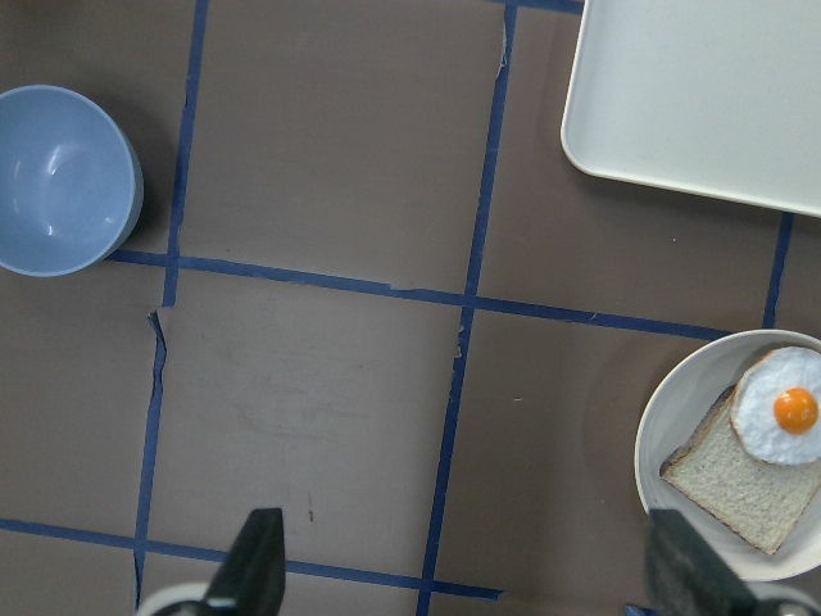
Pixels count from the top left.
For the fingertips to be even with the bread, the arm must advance twelve inches.
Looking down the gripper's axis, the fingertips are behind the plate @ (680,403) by twelve inches.
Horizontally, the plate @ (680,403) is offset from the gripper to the right.
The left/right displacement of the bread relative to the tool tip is ten inches to the right.
